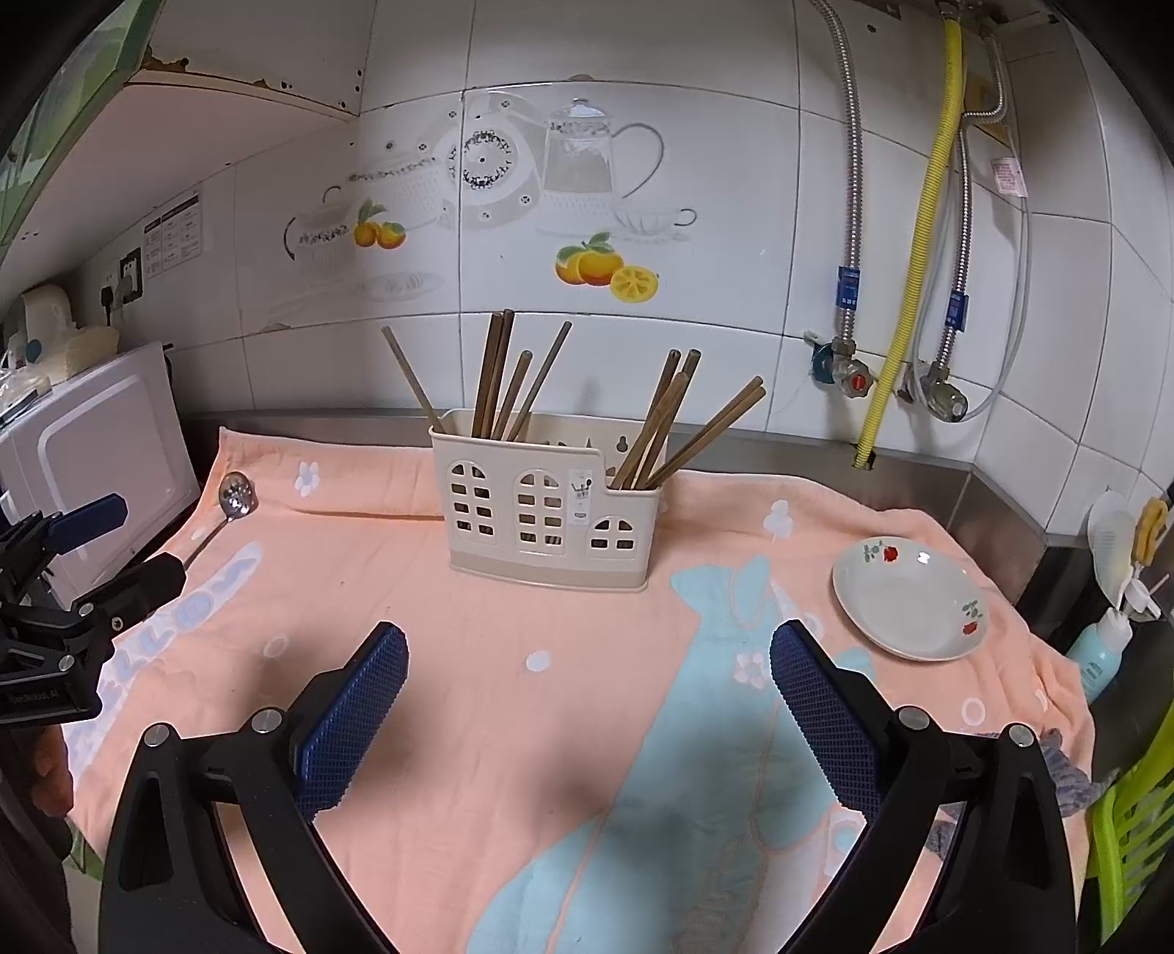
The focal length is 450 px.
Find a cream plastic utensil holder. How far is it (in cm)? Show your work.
Position in the image: (532, 511)
Edges: (438, 493), (657, 507)
Size in the image = √((657 − 438)² + (507 − 493)²) = 219 px
Real size ≈ 19.0 cm
Distance = focal length × real size / size in the image = 450 × 19.0 / 219 = 39.0 cm
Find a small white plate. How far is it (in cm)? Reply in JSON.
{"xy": [907, 594], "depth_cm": 38.3}
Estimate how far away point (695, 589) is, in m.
0.416
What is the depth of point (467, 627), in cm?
36.2
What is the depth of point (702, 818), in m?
0.224
